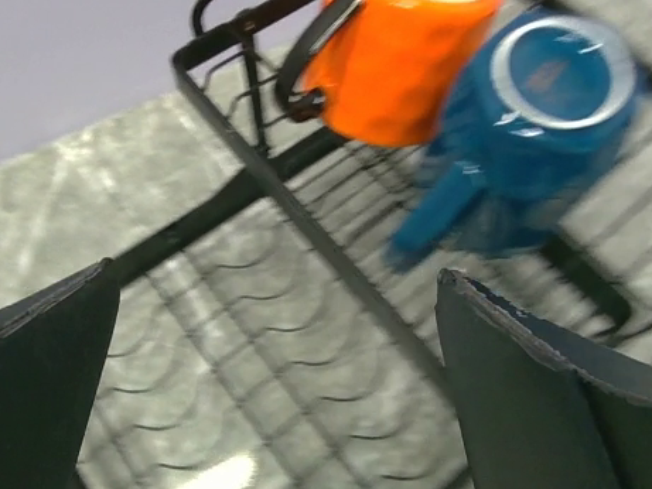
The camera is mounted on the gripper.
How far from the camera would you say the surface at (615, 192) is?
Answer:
55.1 cm
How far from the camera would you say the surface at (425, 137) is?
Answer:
30.3 cm
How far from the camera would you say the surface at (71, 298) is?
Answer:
11.5 cm
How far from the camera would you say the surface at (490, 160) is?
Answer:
22.0 cm
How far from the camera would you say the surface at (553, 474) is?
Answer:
8.8 cm
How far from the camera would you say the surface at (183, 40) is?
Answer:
53.7 cm
